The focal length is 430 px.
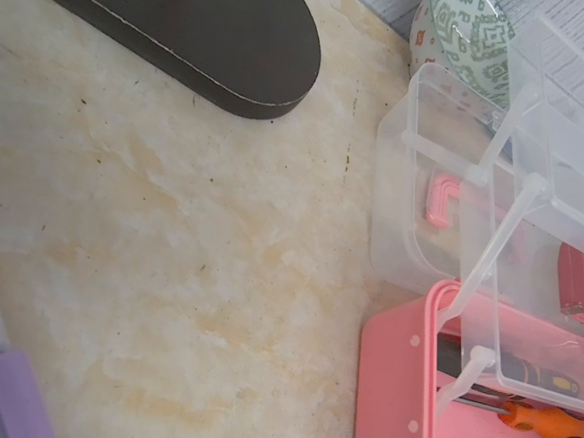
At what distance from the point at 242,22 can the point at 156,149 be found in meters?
0.105

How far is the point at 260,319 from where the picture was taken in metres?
0.261

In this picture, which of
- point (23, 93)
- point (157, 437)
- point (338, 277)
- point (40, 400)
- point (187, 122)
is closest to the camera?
point (40, 400)

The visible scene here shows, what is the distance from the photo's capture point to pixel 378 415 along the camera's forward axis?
0.249 m

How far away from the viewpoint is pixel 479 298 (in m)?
0.256

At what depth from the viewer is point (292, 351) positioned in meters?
0.267

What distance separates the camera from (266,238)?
0.283 meters

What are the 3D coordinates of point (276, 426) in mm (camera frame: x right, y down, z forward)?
(-9, 119, 244)

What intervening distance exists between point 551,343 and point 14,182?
34.0cm

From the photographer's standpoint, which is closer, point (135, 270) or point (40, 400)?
point (40, 400)

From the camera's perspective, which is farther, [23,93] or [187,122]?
[187,122]

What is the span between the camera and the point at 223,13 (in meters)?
0.298

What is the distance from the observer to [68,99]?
0.240m

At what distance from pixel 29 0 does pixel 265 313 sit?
0.213 metres

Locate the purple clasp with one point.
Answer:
[24, 430]

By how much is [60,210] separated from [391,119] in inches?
10.36

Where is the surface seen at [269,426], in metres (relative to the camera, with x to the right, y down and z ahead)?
(-0.014, 0.118, 0.241)

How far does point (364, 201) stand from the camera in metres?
0.344
